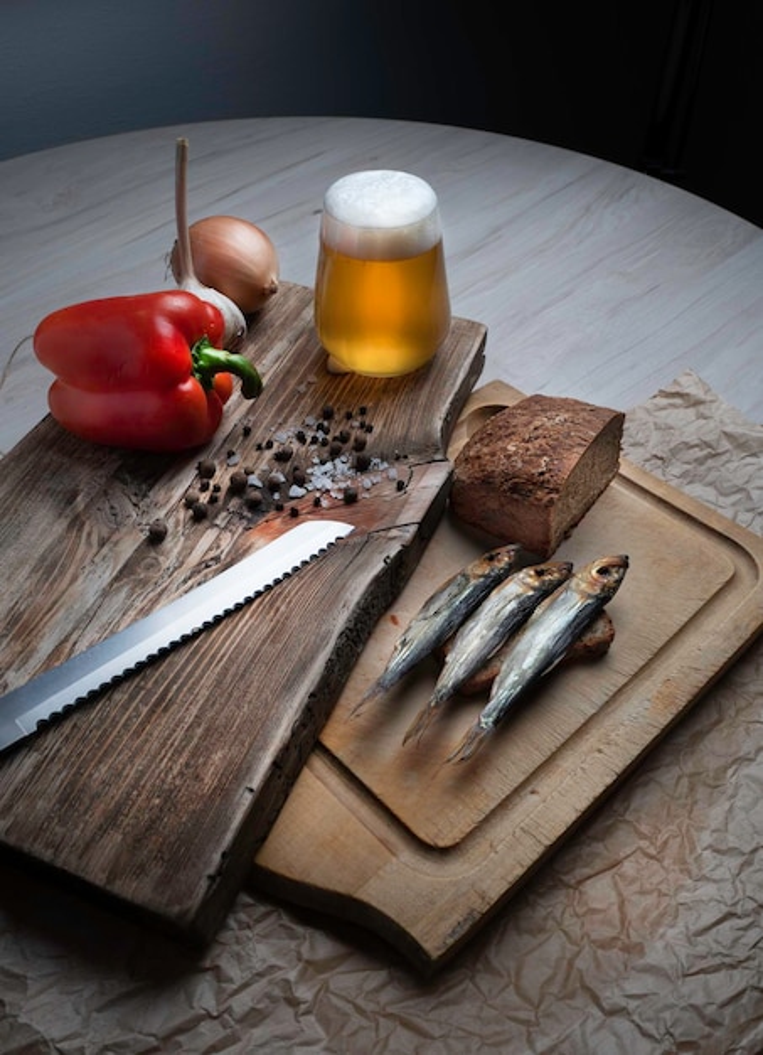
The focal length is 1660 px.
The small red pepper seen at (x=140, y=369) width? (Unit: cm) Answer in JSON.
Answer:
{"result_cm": 8.5}
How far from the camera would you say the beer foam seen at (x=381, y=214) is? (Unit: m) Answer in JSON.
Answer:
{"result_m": 0.893}
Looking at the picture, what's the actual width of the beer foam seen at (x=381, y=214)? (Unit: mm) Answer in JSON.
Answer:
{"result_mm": 62}
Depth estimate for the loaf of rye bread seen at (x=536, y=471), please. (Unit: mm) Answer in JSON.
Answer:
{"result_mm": 885}
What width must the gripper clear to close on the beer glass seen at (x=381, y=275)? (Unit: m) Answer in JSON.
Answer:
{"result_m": 0.071}
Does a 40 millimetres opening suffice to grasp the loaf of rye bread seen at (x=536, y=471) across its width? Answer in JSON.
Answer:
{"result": false}
